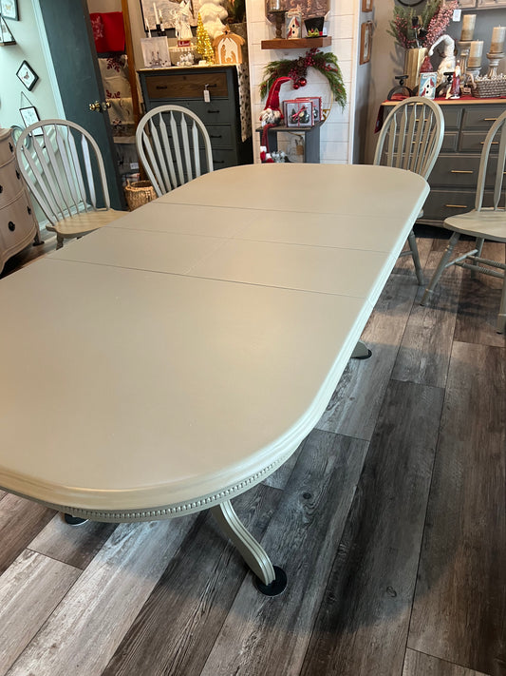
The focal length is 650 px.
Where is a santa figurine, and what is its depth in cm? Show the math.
Position in the image: (271, 116)
Edge pixels: (262, 161), (278, 77)
Size in pixels = √((278 − 262)² + (161 − 77)²) = 86 px
Physical size ≈ 50.0 cm
Depth = focal length × physical size ÷ size in pixels = 650 × 50.0 ÷ 86 = 377.9 cm
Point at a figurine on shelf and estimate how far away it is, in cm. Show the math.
Position in the image: (446, 57)
Edge pixels: (442, 83), (445, 34)
Size in pixels = √((445 − 442)² + (83 − 34)²) = 49 px
Physical size ≈ 26.8 cm
Depth = focal length × physical size ÷ size in pixels = 650 × 26.8 ÷ 49 = 355.5 cm
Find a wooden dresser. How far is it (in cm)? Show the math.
Position in the image: (208, 112)
Edge pixels: (143, 68), (252, 149)
Size in pixels = √((252 − 143)² + (149 − 68)²) = 136 px
Physical size ≈ 87.8 cm
Depth = focal length × physical size ÷ size in pixels = 650 × 87.8 ÷ 136 = 419.6 cm
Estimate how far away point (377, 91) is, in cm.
409.0
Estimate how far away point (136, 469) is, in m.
1.61
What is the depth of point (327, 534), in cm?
219.6
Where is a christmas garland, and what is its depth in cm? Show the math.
Position in the image: (302, 72)
Edge pixels: (264, 70), (342, 75)
Size in pixels = √((342 − 264)² + (75 − 70)²) = 78 px
Physical size ≈ 44.7 cm
Depth = focal length × physical size ÷ size in pixels = 650 × 44.7 ÷ 78 = 372.5 cm
